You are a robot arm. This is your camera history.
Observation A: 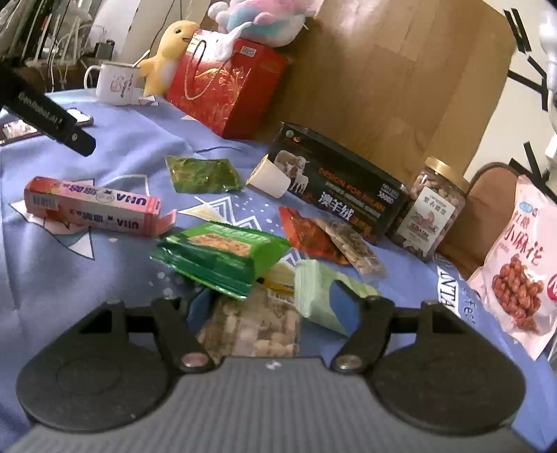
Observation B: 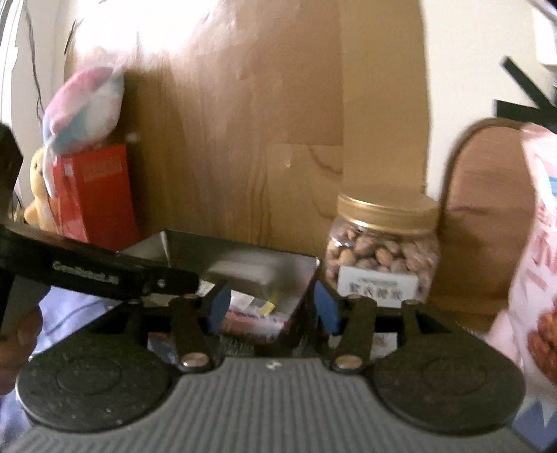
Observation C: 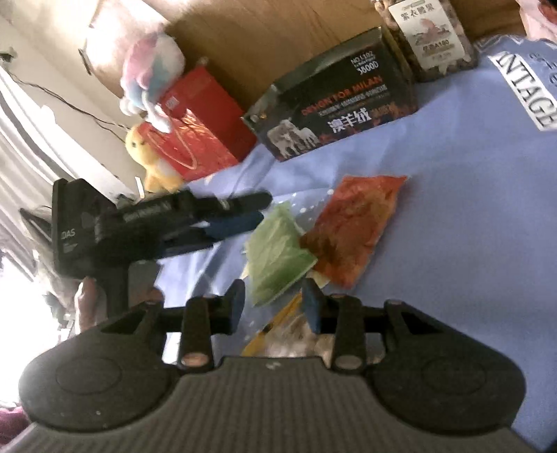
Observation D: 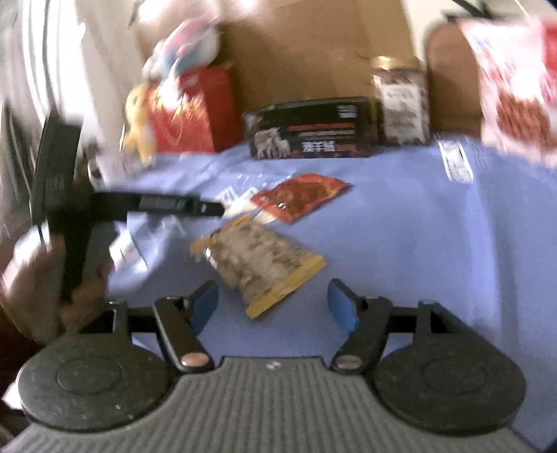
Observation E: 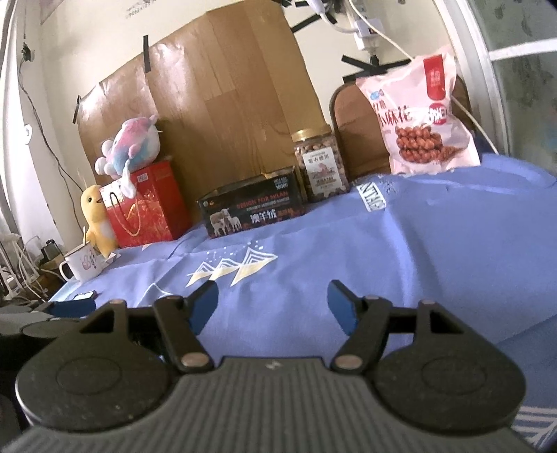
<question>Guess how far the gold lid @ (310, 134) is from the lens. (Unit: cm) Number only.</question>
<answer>51.4</answer>
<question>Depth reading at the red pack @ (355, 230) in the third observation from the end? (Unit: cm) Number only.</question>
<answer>17.3</answer>
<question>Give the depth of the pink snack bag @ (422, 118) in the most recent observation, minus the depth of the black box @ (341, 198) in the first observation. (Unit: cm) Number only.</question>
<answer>6.0</answer>
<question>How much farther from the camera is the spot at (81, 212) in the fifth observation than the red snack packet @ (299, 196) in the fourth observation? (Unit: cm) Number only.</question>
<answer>53.0</answer>
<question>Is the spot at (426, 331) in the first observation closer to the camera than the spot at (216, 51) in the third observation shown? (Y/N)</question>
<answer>Y</answer>
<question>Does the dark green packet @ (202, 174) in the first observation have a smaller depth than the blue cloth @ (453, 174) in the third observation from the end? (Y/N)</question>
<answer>N</answer>
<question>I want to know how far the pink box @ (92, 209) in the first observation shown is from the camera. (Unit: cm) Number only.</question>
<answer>15.2</answer>
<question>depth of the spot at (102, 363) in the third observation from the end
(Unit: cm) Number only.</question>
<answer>4.7</answer>
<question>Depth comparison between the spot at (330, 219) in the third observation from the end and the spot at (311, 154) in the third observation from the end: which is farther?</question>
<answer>spot at (311, 154) in the third observation from the end</answer>
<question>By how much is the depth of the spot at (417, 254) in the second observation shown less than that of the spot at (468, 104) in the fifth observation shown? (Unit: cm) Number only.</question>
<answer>29.4</answer>
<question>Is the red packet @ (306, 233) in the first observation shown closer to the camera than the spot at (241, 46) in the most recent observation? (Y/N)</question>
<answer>Y</answer>
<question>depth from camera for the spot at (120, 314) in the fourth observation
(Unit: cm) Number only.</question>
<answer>7.2</answer>
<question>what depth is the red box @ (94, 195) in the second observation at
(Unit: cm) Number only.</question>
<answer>31.9</answer>
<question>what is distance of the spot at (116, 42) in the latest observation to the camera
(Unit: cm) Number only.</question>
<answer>55.3</answer>
